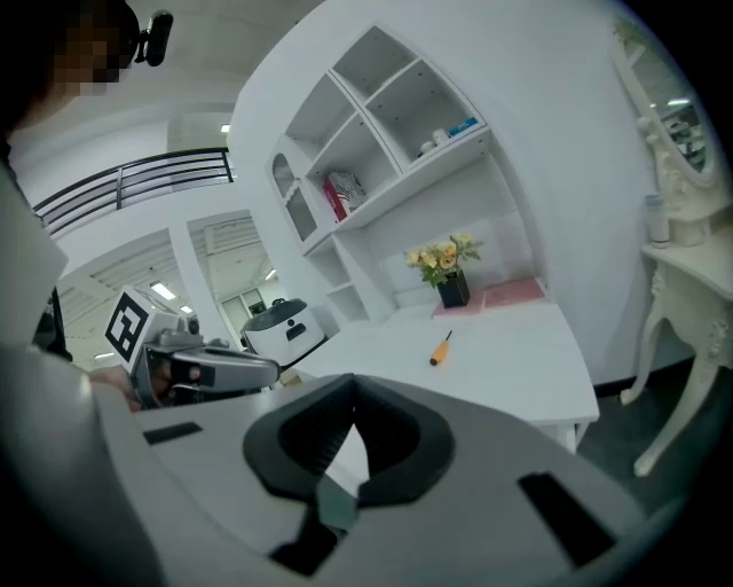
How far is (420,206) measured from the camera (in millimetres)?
711

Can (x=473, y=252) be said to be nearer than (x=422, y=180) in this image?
Yes

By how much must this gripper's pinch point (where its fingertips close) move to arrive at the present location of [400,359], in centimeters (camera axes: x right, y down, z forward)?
(13.9, 15.5, 40.4)

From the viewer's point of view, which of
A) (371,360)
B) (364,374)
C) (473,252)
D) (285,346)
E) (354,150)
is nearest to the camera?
(473,252)

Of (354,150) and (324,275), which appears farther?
(324,275)

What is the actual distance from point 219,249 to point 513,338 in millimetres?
3753

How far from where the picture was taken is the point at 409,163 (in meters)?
0.516

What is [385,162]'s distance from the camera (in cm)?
70.9

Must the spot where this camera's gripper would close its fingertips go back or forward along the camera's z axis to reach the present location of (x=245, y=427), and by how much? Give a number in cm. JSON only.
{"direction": "back", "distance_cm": 5.9}

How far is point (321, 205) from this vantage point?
0.778m

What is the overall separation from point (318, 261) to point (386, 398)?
3.300 ft

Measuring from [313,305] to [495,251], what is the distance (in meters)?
1.465

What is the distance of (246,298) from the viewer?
4314 millimetres

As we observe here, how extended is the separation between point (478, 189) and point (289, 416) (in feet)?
2.704

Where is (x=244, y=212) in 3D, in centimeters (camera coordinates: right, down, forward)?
(-145.8, -103.1, 187.1)

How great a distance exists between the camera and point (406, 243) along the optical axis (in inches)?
32.83

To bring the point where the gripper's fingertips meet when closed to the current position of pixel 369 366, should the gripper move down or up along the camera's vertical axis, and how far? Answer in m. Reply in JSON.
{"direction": "down", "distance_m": 0.192}

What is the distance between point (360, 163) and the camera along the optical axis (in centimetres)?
78.2

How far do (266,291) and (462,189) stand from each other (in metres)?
5.132

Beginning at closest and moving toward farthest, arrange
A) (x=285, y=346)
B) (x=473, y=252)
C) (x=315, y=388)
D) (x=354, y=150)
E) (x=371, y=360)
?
(x=315, y=388), (x=473, y=252), (x=371, y=360), (x=354, y=150), (x=285, y=346)

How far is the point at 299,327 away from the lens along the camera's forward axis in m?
1.262

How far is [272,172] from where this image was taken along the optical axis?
87.6cm

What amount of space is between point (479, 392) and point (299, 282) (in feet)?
5.319

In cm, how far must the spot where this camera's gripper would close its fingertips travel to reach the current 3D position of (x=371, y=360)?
50.8

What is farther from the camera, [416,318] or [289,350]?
[289,350]

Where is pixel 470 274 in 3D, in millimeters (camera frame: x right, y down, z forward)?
(497, -81, 685)

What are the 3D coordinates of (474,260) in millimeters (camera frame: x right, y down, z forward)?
(500, -137, 650)
